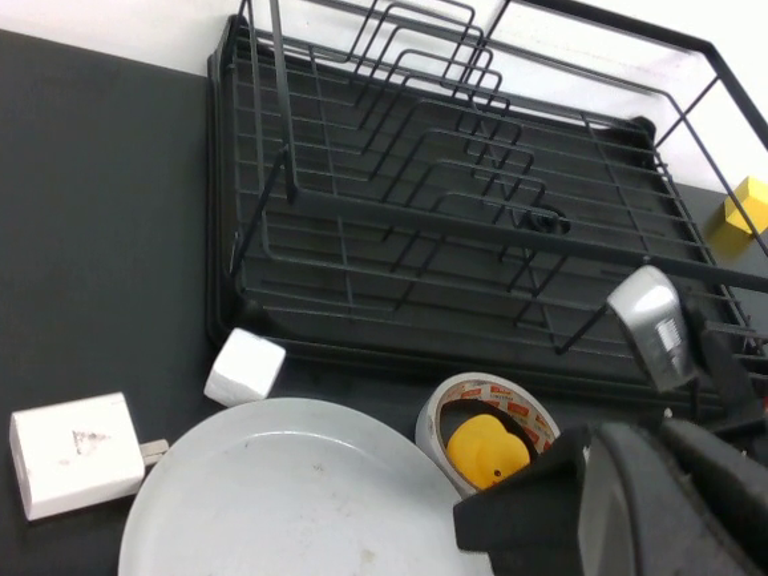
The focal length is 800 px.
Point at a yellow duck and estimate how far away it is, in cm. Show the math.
Pixel: (489, 435)
Opposite edges: (456, 469), (511, 432)
Size in pixels = sqrt((511 - 456)^2 + (469 - 432)^2) = 66 px
True size: about 4.1 cm
Depth = focal length * true size / size in pixels = 800 * 4.1 / 66 = 49.7 cm
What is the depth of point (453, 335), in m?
0.544
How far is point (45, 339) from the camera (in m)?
0.455
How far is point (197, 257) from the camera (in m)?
0.539
